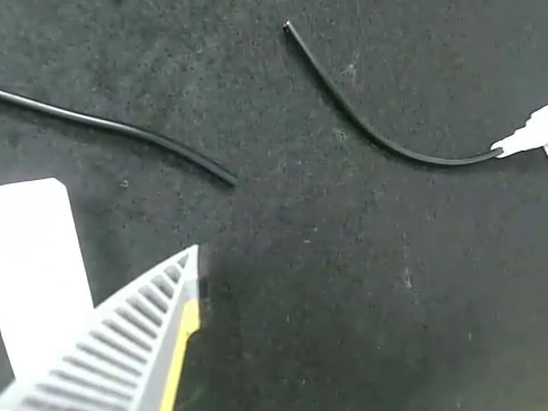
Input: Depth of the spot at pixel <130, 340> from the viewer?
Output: It's roughly 0.101 m from the lens.
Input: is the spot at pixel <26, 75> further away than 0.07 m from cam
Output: Yes
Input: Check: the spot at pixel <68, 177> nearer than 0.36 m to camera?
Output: Yes
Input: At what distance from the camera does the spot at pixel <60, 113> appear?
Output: Estimated at 0.159 m.
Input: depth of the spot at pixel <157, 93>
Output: 0.179 m or so.
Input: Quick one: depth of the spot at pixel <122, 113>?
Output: 0.171 m, roughly.
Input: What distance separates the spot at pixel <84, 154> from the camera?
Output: That's 0.162 m.
